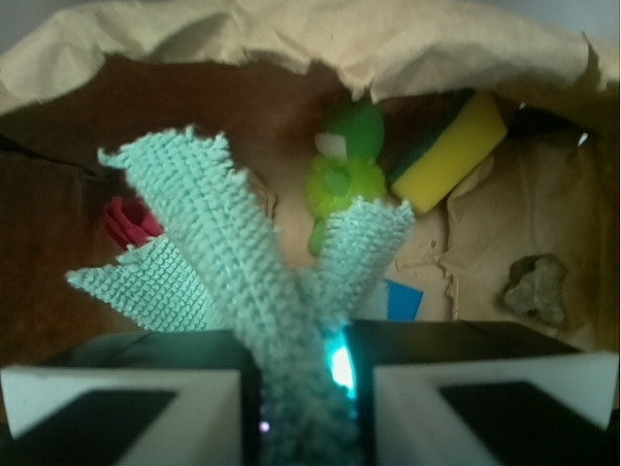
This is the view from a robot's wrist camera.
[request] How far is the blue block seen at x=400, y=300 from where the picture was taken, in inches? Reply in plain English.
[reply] Estimated at 7.0 in.
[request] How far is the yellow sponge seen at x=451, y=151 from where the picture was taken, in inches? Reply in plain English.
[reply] Estimated at 6.1 in.
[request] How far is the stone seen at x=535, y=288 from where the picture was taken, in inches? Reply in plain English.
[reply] Estimated at 6.1 in.
